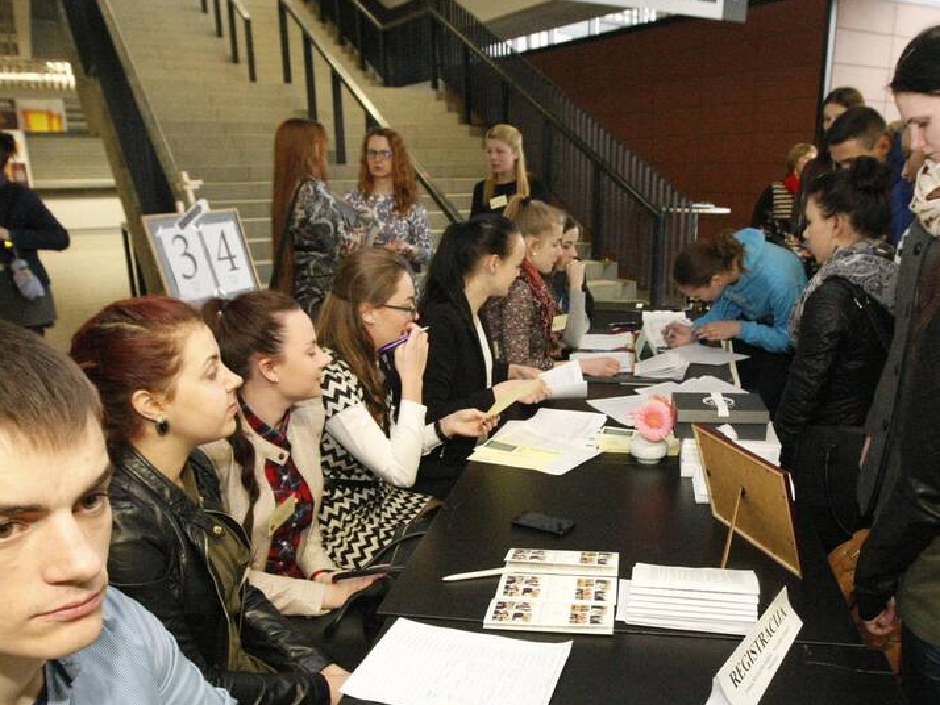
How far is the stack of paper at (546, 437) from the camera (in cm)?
227.1
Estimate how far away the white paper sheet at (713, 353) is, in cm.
337.1
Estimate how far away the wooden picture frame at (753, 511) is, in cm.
155.8
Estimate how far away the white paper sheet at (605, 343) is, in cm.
386.9
